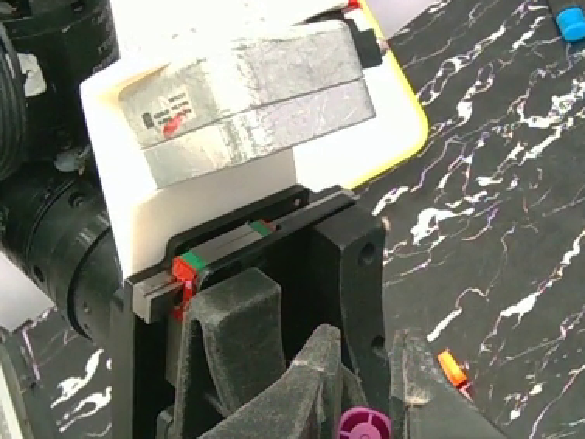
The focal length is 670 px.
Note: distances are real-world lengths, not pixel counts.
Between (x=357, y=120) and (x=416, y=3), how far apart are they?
69.8cm

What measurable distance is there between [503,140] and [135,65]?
497 millimetres

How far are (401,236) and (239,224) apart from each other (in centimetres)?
40.4

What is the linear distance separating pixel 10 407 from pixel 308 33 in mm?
623

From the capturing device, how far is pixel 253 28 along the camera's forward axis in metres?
0.137

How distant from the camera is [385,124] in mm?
592

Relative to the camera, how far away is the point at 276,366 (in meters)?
0.177

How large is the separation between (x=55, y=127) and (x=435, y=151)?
1.504 ft

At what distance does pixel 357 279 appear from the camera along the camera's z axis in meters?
0.193

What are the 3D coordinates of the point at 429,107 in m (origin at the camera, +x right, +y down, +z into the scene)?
(0.138, -0.111, 0.667)

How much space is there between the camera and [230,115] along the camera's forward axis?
0.132m

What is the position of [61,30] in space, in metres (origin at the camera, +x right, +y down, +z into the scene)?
(-0.059, -0.049, 0.192)

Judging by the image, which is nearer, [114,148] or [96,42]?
[114,148]

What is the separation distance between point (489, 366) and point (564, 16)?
378 millimetres

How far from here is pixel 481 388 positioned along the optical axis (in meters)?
0.445

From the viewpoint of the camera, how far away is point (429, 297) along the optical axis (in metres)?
0.516

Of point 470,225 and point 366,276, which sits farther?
point 470,225

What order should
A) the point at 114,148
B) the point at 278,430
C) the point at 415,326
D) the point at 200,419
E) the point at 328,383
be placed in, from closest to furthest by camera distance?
1. the point at 278,430
2. the point at 328,383
3. the point at 114,148
4. the point at 200,419
5. the point at 415,326

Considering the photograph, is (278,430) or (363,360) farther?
(363,360)

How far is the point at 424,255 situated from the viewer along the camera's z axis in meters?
0.547

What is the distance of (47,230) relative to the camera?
0.227m

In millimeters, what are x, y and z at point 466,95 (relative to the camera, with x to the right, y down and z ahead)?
(172, -123, 654)

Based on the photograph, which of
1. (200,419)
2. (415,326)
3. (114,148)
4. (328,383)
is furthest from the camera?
(415,326)
